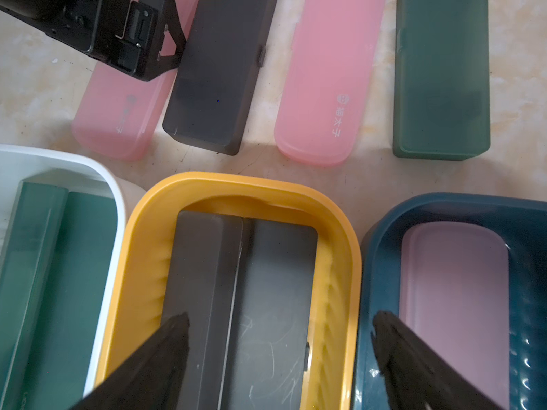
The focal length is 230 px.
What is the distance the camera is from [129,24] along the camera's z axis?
6.80 inches

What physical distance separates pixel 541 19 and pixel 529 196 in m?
0.169

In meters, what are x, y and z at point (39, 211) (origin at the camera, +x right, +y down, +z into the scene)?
(-0.196, 0.005, 0.196)

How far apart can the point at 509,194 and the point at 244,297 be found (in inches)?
10.02

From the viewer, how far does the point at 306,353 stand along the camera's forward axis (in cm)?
18.5

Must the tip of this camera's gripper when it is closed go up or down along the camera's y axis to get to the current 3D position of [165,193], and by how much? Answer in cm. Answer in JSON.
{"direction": "up", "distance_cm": 5.8}

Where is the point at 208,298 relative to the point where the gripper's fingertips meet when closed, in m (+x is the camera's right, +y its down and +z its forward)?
(-0.053, 0.012, 0.070)

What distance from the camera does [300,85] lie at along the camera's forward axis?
0.221m

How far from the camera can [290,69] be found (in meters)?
0.224

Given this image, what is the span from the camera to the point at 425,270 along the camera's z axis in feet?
0.581

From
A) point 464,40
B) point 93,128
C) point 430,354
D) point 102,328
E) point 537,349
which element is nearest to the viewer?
point 430,354

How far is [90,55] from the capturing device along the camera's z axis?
0.165 meters

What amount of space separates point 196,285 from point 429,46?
0.278 meters

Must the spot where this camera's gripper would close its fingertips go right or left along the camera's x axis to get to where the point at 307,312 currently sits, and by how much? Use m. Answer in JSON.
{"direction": "right", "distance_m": 0.021}

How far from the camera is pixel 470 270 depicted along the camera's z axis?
0.559 feet

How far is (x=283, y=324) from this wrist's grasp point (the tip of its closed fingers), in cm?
9.8

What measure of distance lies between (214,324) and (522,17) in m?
0.391

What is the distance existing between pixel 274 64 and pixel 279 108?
5.7 centimetres

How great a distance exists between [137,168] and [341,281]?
0.226 meters

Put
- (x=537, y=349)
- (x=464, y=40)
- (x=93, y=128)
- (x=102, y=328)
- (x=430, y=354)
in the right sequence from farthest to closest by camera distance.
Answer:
(x=93, y=128)
(x=464, y=40)
(x=537, y=349)
(x=102, y=328)
(x=430, y=354)

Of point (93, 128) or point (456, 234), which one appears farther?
point (93, 128)

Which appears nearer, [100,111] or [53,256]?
[53,256]

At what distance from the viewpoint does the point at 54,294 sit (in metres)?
0.202

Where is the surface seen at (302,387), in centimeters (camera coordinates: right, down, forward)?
(2.4, 13.6, 18.4)

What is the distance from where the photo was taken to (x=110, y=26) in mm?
165

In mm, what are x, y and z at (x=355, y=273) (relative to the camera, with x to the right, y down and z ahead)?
(53, 41, 149)
